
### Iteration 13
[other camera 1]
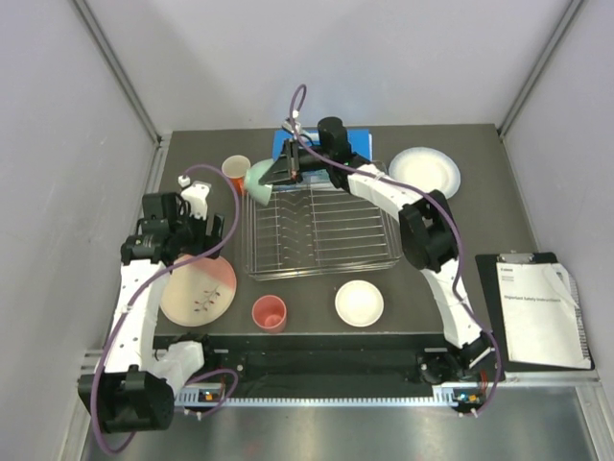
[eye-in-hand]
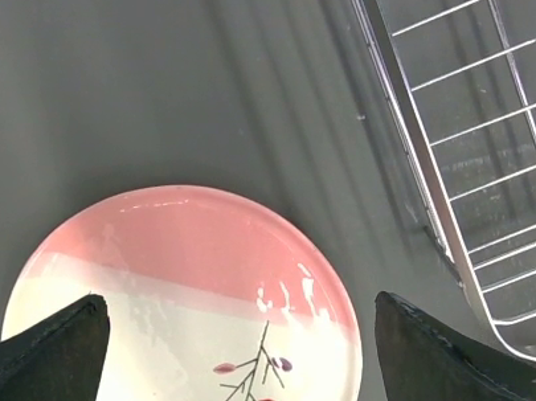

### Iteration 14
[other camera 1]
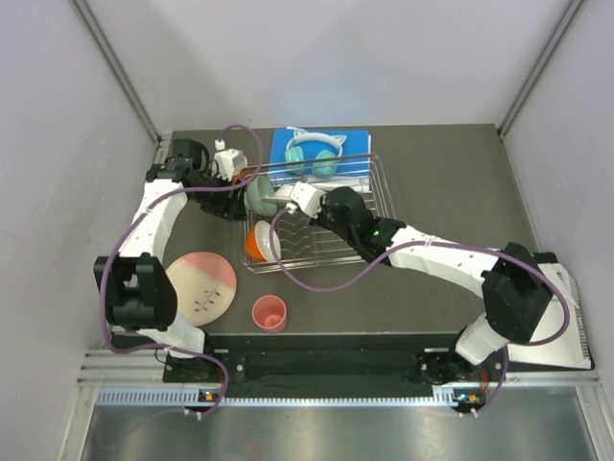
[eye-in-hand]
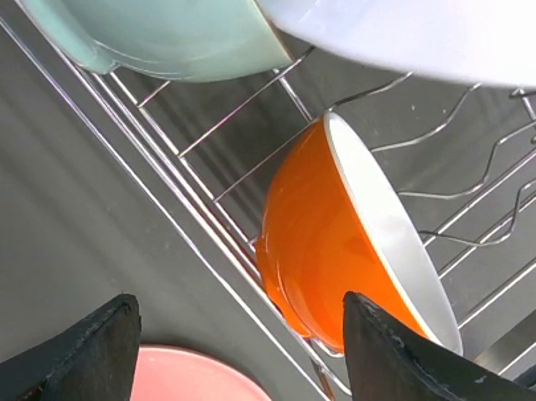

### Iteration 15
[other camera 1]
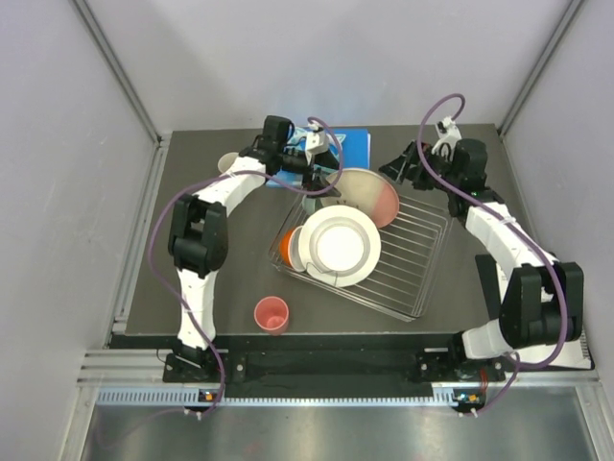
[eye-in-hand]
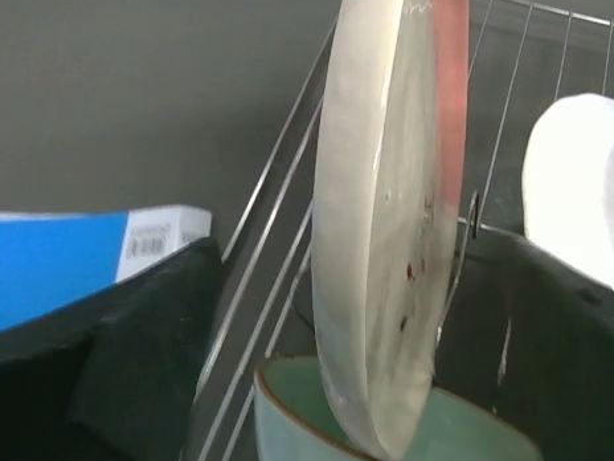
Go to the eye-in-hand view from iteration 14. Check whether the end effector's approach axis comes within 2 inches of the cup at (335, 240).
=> Yes
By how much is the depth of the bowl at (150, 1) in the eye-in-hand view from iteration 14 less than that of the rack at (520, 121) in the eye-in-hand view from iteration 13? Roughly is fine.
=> 6 inches
